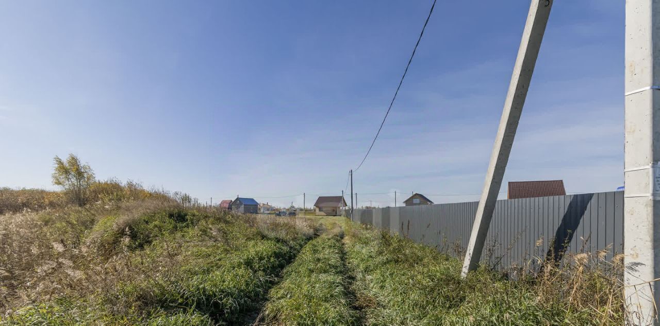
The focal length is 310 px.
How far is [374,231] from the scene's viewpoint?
1435cm

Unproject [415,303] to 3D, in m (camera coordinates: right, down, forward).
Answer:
(1.19, 1.96, 4.30)

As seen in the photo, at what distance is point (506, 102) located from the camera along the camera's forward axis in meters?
4.58

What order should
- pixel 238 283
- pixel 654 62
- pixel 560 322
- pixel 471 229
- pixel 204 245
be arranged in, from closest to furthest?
pixel 654 62 → pixel 560 322 → pixel 238 283 → pixel 471 229 → pixel 204 245

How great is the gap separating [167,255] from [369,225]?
14781 millimetres

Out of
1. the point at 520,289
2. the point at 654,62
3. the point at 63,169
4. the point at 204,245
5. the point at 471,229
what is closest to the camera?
the point at 654,62

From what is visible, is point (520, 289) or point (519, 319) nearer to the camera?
point (519, 319)

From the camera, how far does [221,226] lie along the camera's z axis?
12312mm

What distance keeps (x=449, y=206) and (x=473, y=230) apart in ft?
11.4

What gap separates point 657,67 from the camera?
2252mm

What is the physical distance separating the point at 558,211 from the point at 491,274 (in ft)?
4.55

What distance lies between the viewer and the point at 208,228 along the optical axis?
38.6 feet

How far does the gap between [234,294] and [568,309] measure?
4.43 metres

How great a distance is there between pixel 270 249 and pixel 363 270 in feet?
10.1

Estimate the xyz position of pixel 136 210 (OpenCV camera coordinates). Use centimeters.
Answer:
(-757, 183, 1205)

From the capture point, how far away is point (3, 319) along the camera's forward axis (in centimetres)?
342

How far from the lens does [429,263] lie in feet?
20.9

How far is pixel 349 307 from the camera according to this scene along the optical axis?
4.66m

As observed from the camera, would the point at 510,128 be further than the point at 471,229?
No

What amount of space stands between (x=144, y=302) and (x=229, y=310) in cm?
118

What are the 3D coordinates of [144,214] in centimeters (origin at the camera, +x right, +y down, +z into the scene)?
(-706, 196, 1171)

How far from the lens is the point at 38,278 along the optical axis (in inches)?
202

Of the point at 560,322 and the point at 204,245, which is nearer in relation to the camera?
the point at 560,322
